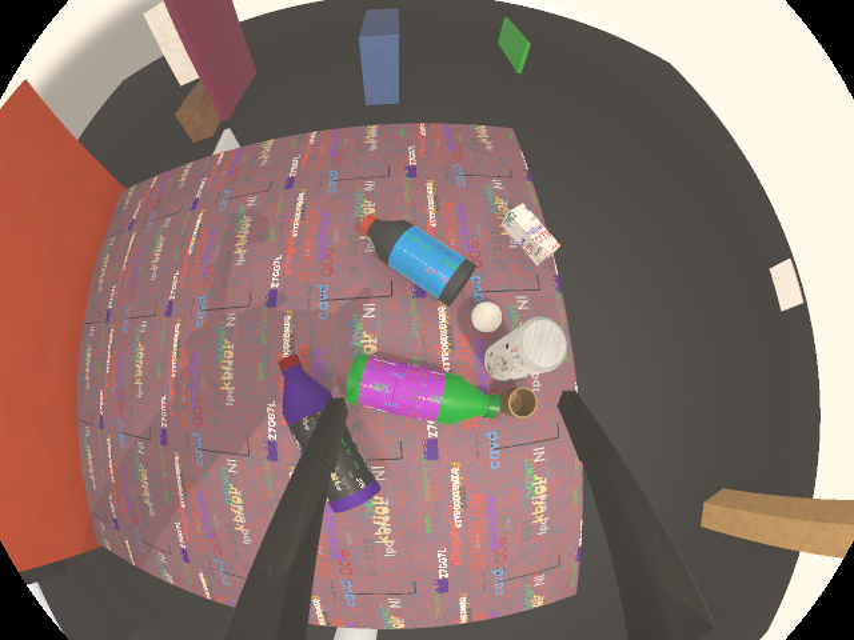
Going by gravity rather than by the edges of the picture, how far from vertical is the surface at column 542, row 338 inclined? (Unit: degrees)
approximately 90°
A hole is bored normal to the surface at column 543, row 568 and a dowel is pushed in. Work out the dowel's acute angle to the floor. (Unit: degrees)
approximately 90°
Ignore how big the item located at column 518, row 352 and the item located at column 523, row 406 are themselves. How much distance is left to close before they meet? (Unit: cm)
approximately 1.1 cm
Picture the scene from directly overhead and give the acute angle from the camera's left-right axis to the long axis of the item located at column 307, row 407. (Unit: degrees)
approximately 62°
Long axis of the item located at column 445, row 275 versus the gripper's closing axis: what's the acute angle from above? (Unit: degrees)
approximately 36°
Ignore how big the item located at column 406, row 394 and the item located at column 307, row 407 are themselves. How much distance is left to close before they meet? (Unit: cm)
approximately 1.4 cm
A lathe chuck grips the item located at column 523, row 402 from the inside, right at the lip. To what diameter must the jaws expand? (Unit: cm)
approximately 3.3 cm
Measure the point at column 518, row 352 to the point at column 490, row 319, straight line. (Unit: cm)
approximately 10.6 cm
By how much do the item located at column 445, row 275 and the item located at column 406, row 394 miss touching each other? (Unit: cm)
approximately 8.2 cm
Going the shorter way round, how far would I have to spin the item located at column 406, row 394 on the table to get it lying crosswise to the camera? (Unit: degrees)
approximately 12°
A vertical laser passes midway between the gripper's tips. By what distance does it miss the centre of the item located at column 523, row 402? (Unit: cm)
approximately 11.6 cm
